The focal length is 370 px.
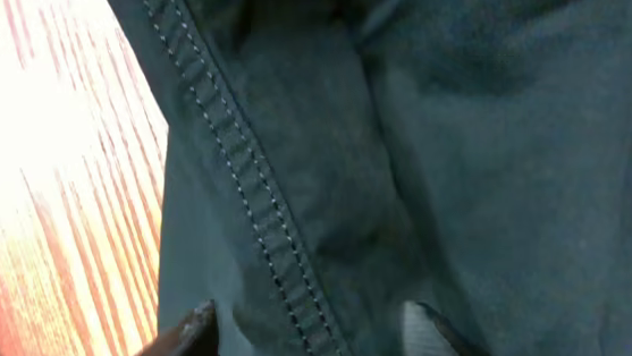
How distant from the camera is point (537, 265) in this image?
121 millimetres

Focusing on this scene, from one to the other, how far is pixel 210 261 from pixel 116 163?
7.2 cm

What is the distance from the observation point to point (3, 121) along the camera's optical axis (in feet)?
0.682

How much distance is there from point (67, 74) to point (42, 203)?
0.072 m

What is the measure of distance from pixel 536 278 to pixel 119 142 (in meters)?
0.190

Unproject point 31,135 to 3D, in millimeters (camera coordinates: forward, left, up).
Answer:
(202, 156, 23)

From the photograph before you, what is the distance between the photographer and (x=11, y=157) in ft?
0.681

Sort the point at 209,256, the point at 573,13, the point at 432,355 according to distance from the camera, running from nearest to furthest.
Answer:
1. the point at 432,355
2. the point at 573,13
3. the point at 209,256

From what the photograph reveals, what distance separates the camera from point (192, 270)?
0.171 m

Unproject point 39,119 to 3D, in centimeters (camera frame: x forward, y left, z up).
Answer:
(20.0, 15.0, 3.2)

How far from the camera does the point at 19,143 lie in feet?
0.673

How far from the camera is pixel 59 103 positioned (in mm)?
194

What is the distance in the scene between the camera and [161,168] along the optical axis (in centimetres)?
17.7

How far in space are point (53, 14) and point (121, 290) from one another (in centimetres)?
14.8

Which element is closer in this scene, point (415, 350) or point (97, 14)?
point (415, 350)

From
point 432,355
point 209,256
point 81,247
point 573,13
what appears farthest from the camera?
point 81,247

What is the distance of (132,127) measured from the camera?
181 mm

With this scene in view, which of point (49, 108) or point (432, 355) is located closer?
point (432, 355)

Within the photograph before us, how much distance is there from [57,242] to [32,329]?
0.059 metres

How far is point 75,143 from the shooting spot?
0.632 ft

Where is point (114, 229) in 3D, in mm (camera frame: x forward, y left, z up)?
(188, 103, -26)

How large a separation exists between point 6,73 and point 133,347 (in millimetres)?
166

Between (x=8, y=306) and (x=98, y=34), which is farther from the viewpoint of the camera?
(x=8, y=306)
